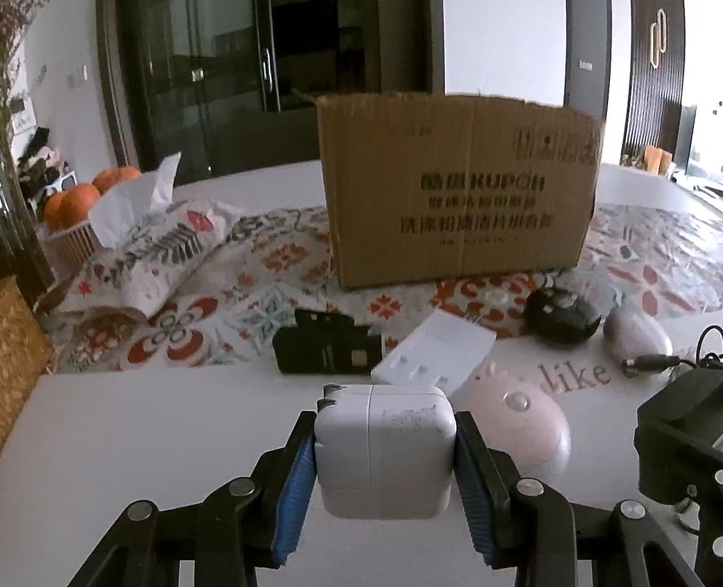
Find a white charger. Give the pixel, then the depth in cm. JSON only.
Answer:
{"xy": [386, 450], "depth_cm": 9.5}

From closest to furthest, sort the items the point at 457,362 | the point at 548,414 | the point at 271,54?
the point at 548,414
the point at 457,362
the point at 271,54

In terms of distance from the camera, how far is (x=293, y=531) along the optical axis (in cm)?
7.1

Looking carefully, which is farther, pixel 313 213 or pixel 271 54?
pixel 271 54

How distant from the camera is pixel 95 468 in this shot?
168 mm

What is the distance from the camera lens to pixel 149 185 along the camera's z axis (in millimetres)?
313

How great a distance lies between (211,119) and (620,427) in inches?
72.02

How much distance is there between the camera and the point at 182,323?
0.290m

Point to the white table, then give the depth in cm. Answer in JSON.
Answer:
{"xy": [128, 447], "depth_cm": 18.4}

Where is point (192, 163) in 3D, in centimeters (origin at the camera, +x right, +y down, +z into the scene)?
(-85.7, -67.4, 158.2)

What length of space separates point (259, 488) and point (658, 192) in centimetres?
89.1

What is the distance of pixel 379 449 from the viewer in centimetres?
9.5

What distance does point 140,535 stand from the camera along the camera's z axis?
0.052m

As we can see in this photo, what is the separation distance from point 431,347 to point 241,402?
0.127 m

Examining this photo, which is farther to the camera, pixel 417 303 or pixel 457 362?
pixel 417 303

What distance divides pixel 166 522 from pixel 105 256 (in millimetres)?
316

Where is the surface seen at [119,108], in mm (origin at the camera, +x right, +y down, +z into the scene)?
(-1185, -935, 1268)

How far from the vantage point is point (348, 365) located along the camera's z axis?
0.720ft

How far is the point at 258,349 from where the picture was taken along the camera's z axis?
0.253 metres
